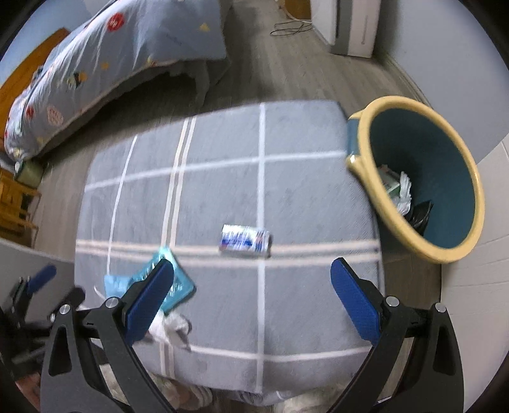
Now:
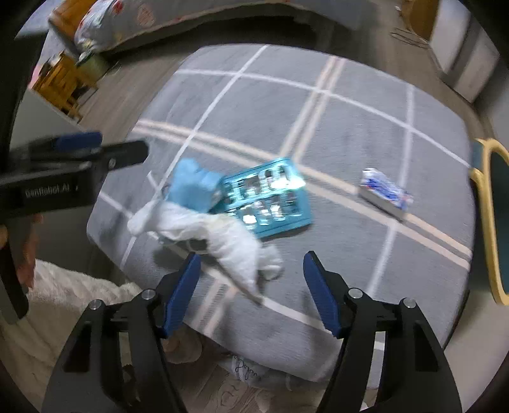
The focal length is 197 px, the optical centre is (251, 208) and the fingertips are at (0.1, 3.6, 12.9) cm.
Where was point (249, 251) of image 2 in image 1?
[158, 322]
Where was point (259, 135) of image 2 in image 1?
[146, 232]
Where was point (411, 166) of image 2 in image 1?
[267, 200]
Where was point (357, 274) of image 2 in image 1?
[242, 313]
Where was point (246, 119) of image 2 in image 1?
[136, 221]
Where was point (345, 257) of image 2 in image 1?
[229, 304]
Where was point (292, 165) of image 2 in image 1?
[169, 250]
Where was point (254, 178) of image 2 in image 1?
[149, 270]
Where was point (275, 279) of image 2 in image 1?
[190, 331]
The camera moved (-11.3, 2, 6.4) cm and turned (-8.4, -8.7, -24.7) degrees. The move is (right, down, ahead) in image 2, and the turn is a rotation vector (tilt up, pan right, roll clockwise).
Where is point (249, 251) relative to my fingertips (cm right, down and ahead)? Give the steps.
Same point in image 1: (158, 322)
Lens distortion: too large to triangulate
Depth by eye ≈ 14.5 cm
Right of the camera = (x - centre x) * depth / focal length = (249 - 251) * 14.5 / 197 = -0.1 cm
Down from the camera = (y - centre y) * depth / focal length = (251 - 208) * 14.5 / 197 = 3.2 cm
From the fingertips = (right, down, depth) - fingertips = (-0.1, 3.2, 14.5) - (0.1, 3.6, 12.9) = (-0.2, -0.4, 1.6) cm
Between the fingers? no
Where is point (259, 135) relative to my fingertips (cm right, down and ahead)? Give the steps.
Same point in image 1: (146, 232)
Lens distortion: too large to triangulate
Depth by eye ≈ 20.4 cm
Right of the camera ≈ 0.8 cm
Down from the camera ≈ -8.0 cm
From the fingertips = (right, down, depth) - fingertips = (0.8, -8.0, 20.4) - (0.1, 3.6, 12.9) = (0.7, -11.6, 7.5) cm
Between the fingers? no
